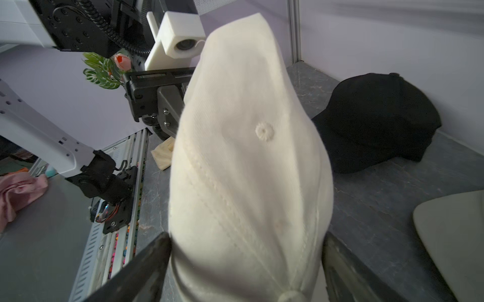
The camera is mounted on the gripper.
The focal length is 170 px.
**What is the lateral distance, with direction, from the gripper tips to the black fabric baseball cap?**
Right: 24.9 cm.

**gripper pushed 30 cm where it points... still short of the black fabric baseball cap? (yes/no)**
No.

